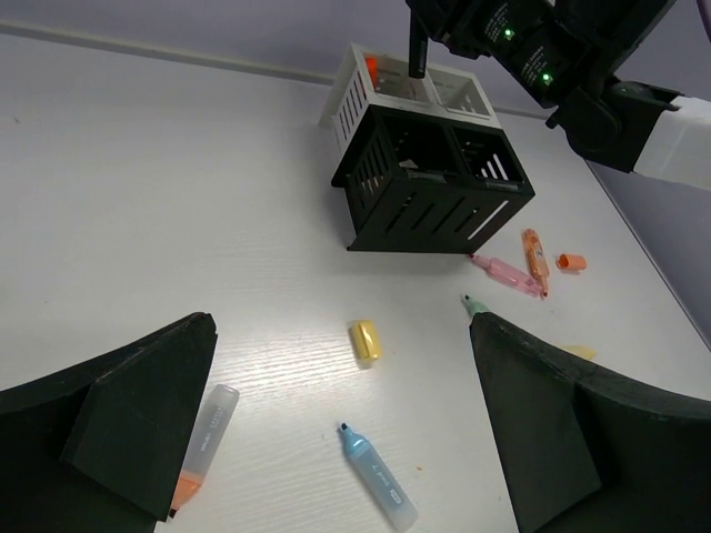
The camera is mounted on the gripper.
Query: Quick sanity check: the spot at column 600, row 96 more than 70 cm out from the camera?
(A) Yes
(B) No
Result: B
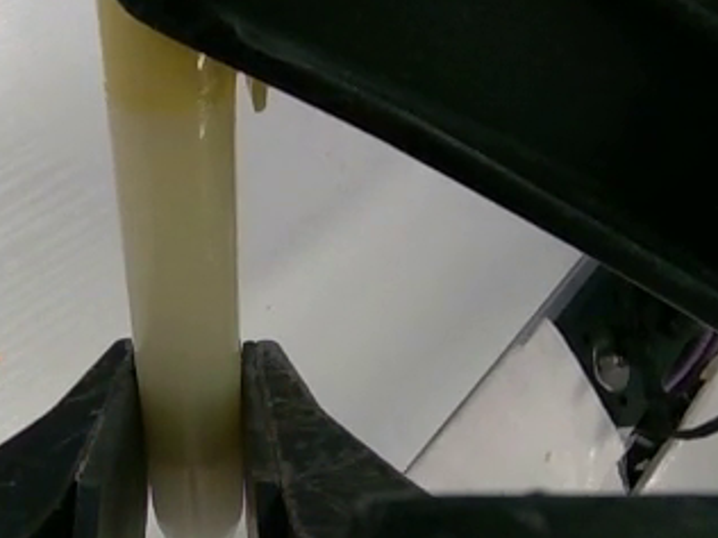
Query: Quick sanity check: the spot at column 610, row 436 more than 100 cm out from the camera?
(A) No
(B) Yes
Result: A
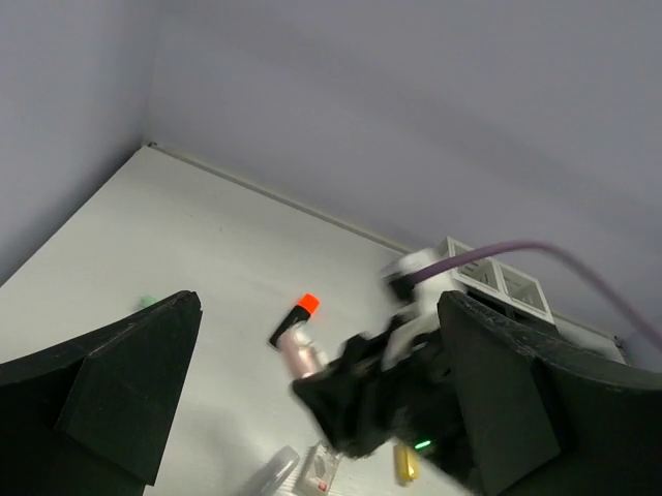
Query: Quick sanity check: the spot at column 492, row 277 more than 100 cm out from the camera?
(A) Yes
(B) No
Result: B
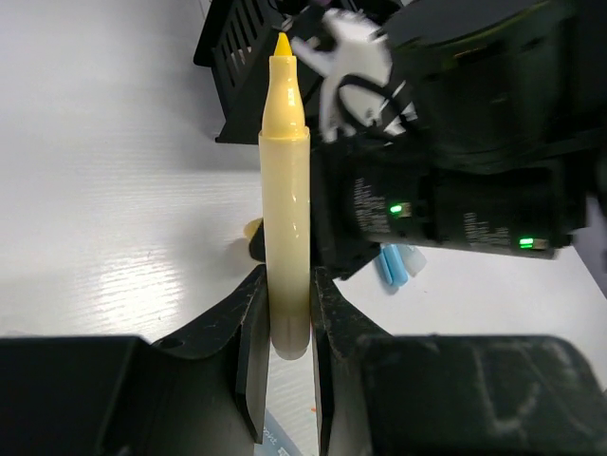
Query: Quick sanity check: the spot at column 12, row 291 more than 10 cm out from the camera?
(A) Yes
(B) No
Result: A
